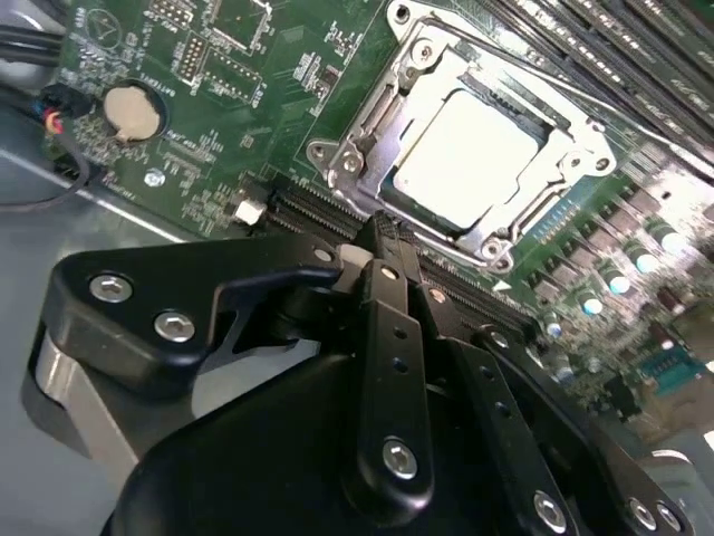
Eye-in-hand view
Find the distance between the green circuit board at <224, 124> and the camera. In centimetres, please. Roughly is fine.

17 centimetres.

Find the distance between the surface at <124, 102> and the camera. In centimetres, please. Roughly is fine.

16 centimetres.

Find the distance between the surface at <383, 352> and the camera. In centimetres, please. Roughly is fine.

8 centimetres.

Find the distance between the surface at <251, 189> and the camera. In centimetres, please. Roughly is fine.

16 centimetres.

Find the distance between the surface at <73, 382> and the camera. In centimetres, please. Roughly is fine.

7 centimetres.

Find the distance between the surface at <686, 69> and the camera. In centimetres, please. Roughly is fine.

15 centimetres.

